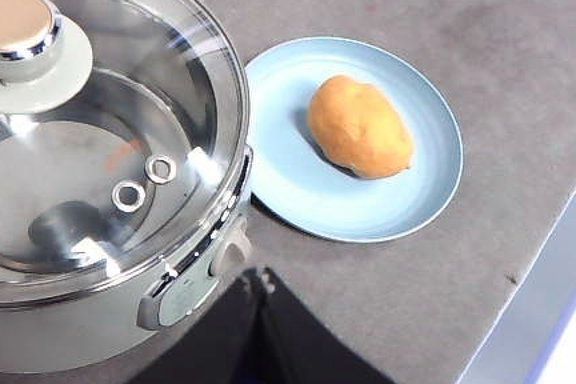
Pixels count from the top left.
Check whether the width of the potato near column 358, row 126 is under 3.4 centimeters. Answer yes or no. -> No.
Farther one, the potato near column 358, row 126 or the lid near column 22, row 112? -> The potato.
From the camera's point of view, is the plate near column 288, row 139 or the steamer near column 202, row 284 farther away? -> The plate.
